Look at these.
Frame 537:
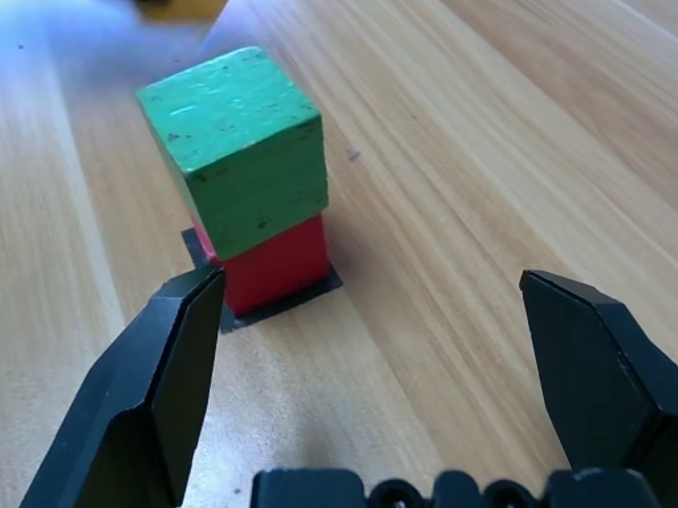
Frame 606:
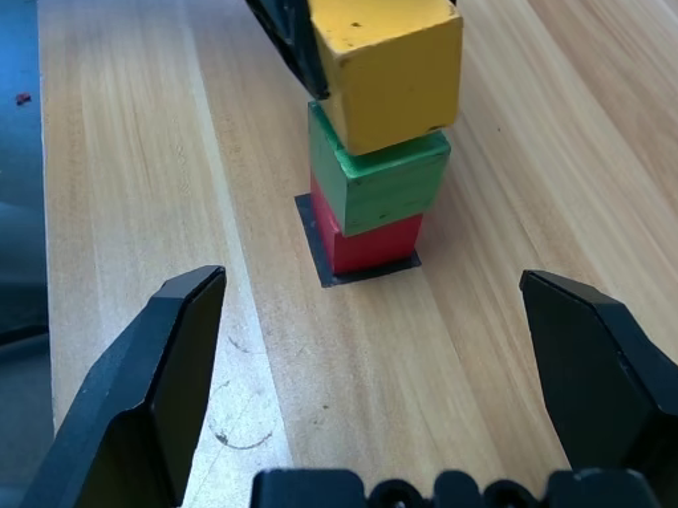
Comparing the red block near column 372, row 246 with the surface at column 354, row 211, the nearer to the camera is the surface at column 354, row 211.
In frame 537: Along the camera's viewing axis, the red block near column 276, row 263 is 180 mm out.
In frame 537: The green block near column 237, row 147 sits 133 mm from the camera.
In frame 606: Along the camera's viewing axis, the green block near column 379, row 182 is 186 mm out.
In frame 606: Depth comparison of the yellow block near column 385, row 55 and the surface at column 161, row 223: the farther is the surface at column 161, row 223.
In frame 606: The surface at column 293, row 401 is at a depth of 220 mm.
